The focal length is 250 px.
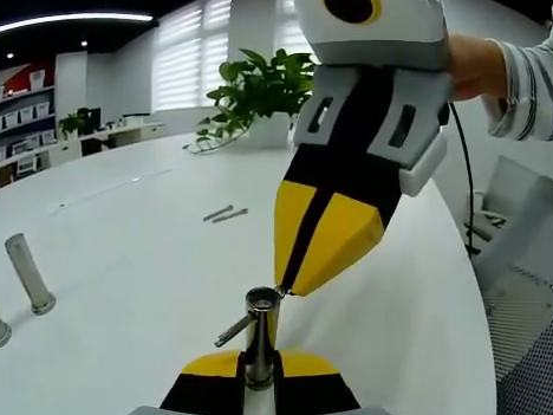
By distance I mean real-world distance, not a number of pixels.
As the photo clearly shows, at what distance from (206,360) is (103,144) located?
4096 mm

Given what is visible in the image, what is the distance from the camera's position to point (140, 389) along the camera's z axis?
93mm

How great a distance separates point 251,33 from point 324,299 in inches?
122.52

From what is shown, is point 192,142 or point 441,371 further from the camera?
point 192,142

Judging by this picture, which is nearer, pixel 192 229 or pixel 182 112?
pixel 192 229

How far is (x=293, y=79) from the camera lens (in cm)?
71.8

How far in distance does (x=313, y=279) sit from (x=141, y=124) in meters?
3.502

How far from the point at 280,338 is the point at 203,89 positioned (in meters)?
3.510

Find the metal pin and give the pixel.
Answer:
(261, 337)

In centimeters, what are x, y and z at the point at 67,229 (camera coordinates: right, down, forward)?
(-27.0, 1.9, 24.2)

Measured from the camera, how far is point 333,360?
12.9 cm

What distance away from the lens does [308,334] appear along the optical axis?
148mm

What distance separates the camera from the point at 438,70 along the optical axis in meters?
0.093

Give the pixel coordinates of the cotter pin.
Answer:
(234, 329)

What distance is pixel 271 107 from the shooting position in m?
0.746

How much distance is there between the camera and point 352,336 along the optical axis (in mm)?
147

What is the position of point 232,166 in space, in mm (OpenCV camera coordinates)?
(-99, -96, 563)

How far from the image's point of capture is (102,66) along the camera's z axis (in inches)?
145.22

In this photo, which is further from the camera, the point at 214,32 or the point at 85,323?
the point at 214,32
